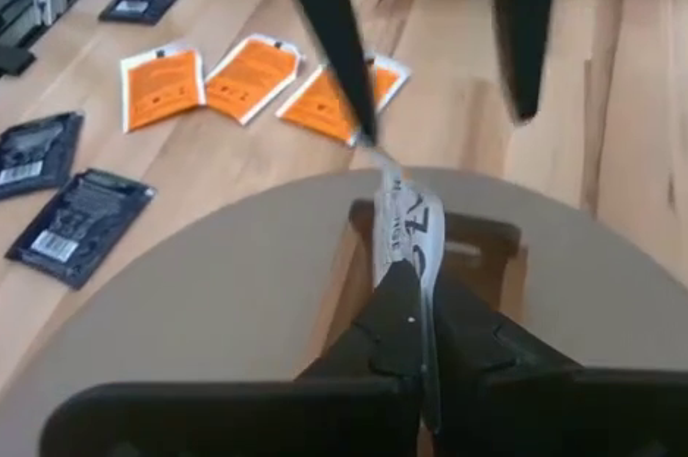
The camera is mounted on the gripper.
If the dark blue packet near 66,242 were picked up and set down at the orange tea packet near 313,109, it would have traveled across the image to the right.
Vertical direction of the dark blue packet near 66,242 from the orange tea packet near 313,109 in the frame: down
